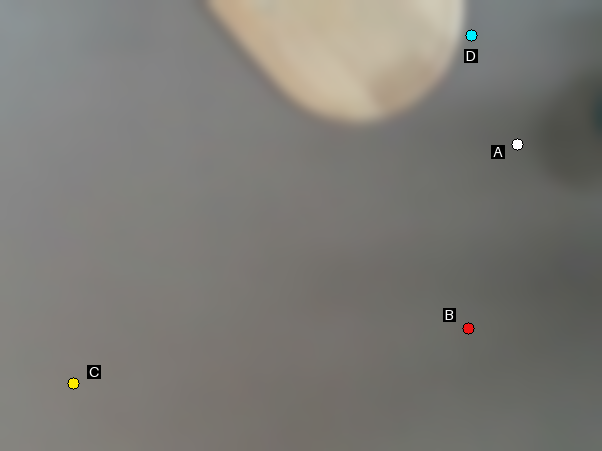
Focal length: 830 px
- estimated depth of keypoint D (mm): 585
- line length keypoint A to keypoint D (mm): 83
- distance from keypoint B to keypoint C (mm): 294
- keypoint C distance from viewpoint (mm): 600
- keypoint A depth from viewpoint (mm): 604
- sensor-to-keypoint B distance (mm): 626
